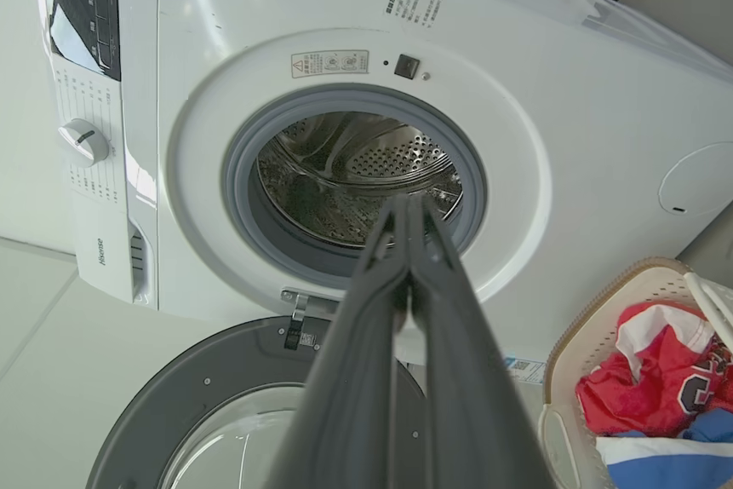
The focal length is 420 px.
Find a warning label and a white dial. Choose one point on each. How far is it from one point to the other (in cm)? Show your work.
Warning label: at (332, 61), depth ≈ 43.5 cm
White dial: at (83, 138), depth ≈ 47.6 cm
Difference across the image ≈ 30.4 cm
Depth difference = 47.6 − 43.5 = 4.1 cm
Straight-line distance = √(difference across the image² + depth difference²) = √(30.4² + 4.1²) = 30.7 cm
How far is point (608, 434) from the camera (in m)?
0.511
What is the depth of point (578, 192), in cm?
51.3
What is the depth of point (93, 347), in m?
1.098
